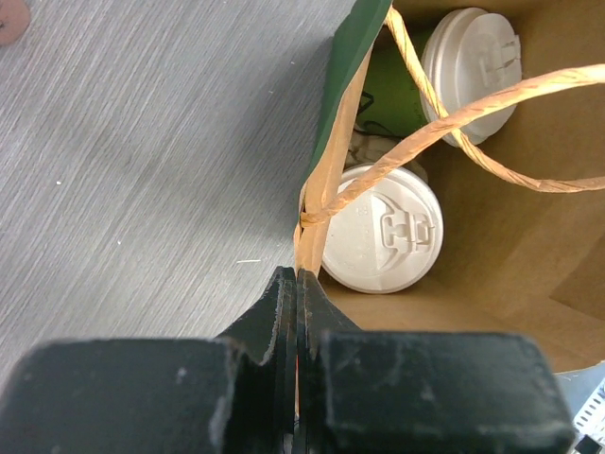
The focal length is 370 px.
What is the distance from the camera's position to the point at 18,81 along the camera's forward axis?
0.305 m

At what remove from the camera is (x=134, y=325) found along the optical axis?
0.373 meters

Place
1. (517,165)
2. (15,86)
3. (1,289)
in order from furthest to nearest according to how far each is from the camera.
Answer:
1. (1,289)
2. (15,86)
3. (517,165)

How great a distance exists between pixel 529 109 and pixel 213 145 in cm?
25.9

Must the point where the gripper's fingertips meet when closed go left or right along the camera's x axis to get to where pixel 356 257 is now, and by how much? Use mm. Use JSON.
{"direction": "right", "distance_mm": 39}

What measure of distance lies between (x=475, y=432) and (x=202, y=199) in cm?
35.4

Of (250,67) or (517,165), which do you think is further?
(250,67)

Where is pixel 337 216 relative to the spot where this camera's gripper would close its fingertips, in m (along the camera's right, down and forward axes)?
(0.026, -0.027, 0.091)

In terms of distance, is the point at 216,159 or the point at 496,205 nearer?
the point at 496,205

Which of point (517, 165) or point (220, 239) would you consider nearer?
point (517, 165)

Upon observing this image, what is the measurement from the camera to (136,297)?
1.203 ft

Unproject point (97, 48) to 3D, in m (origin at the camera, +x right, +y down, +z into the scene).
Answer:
(-0.175, -0.154, 0.313)

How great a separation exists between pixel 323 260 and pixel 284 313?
0.507 feet

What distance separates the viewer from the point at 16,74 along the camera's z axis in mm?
303

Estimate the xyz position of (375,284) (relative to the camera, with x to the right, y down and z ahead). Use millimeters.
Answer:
(50, 38, 254)

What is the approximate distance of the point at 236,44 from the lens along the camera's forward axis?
33.9 cm

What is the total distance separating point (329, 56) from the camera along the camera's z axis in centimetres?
36.2

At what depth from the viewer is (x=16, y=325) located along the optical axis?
0.345 meters

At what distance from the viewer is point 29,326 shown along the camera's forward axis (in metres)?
0.348

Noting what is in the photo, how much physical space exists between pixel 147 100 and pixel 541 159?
31.0 cm

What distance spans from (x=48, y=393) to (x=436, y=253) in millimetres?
242

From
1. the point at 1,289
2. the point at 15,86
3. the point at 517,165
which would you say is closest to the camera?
the point at 517,165

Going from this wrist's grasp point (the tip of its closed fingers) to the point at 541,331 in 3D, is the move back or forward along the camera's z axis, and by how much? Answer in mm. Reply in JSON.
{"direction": "forward", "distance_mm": 28}

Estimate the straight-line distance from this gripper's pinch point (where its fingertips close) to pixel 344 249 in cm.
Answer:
10.4

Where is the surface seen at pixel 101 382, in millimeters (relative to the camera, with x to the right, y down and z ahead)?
(-17, 13, 32)

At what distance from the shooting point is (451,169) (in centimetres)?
27.7

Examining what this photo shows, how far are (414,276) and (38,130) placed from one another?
0.331 metres
